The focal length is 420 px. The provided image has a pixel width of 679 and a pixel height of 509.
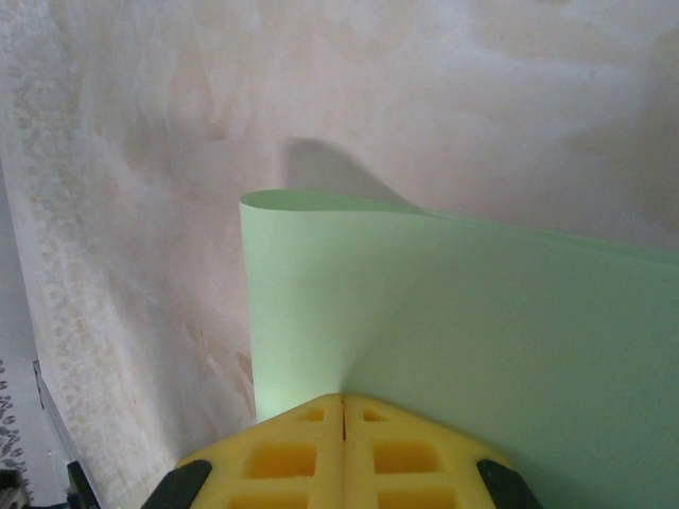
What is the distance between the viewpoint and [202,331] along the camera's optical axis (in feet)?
0.490

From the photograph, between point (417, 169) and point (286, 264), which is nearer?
point (417, 169)

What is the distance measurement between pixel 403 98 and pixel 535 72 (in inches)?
0.86

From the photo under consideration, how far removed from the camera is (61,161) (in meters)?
0.255

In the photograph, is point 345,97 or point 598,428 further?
point 345,97

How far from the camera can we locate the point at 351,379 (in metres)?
0.090

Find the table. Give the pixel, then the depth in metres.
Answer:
(446,95), 0.065 metres

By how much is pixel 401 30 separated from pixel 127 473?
0.324 m

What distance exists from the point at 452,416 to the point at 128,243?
16.9 cm

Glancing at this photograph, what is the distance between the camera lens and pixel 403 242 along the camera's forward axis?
0.073 metres

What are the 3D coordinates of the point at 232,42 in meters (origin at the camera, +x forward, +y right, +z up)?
(0.103, -0.027, 0.054)

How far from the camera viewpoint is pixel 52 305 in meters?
0.380

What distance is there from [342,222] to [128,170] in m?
0.131

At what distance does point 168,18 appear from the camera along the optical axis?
125mm

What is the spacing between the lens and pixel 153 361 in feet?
0.647

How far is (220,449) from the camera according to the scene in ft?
0.221

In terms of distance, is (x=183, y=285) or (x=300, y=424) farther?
(x=183, y=285)

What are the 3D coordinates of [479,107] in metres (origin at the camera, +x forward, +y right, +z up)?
(0.062, 0.021, 0.023)
